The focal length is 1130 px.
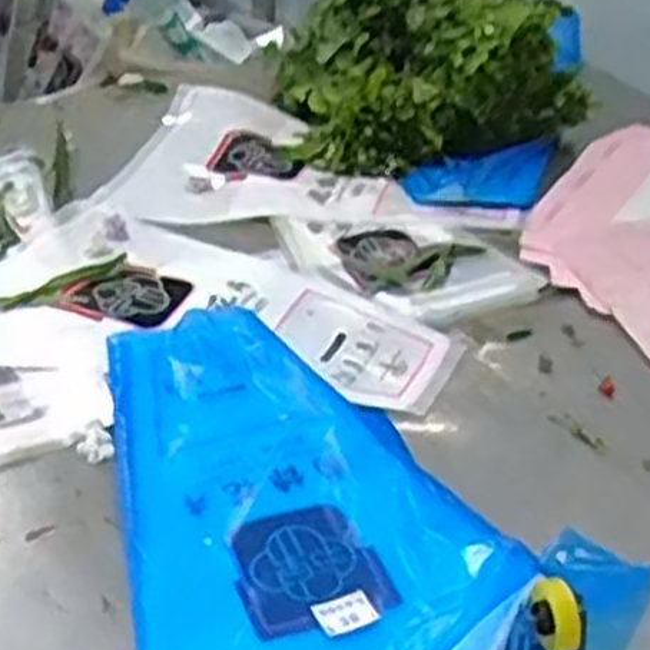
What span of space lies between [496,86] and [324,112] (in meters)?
0.23

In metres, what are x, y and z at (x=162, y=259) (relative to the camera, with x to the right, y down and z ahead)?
(-0.196, -0.078, 1.367)

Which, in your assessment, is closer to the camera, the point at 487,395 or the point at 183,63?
the point at 487,395

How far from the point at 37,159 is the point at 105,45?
1.34 meters

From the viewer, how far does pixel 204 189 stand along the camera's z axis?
1.52m

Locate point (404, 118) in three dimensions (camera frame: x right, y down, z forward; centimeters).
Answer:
(10.6, -27.5, 153.4)

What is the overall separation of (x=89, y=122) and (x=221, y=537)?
902 millimetres

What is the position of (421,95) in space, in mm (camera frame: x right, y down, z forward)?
(129, -306, 1538)

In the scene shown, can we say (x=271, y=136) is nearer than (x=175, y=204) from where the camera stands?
No

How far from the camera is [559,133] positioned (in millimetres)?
1633

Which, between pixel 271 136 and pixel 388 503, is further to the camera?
pixel 271 136

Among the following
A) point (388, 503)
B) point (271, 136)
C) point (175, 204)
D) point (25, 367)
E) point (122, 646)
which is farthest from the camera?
point (271, 136)

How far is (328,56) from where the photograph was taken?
5.443 ft

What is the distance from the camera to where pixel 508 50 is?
4.904 ft

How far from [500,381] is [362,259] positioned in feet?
0.92

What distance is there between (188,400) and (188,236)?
0.33 m

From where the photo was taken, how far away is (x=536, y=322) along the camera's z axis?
1.28 meters

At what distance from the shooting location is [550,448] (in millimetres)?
1087

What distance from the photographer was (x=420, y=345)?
3.974 feet

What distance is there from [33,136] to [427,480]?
0.91 metres

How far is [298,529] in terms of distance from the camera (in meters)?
0.97

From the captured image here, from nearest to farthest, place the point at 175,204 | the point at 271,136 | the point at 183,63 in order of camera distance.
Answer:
the point at 175,204
the point at 271,136
the point at 183,63

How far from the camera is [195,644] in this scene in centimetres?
85.9
